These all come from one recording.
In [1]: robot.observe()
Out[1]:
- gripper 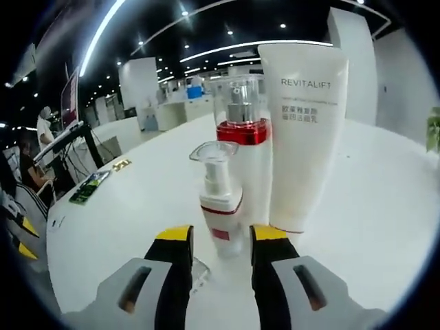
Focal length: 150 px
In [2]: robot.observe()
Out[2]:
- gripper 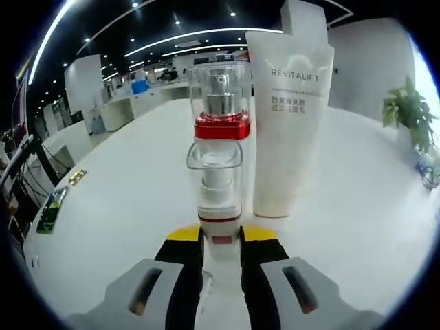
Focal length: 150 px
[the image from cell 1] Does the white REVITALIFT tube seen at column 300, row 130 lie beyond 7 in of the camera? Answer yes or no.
no
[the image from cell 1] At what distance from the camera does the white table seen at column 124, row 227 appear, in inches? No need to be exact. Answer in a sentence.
That's 7 in.
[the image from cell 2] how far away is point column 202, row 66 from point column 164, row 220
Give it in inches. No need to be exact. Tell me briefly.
About 7 in, straight-line.
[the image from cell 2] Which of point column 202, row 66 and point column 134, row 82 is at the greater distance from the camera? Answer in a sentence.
The farther one is point column 134, row 82.
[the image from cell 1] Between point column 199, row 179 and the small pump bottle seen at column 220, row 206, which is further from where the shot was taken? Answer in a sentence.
My answer is point column 199, row 179.
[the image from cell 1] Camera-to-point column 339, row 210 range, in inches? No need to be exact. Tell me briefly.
Estimated at 6 in.
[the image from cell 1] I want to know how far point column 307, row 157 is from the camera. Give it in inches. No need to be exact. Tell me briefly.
About 3 in.
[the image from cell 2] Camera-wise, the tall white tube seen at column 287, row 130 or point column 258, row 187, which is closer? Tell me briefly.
The tall white tube seen at column 287, row 130.
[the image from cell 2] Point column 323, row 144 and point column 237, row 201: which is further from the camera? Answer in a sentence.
I'd go with point column 323, row 144.
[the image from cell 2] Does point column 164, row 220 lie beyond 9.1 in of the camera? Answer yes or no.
no
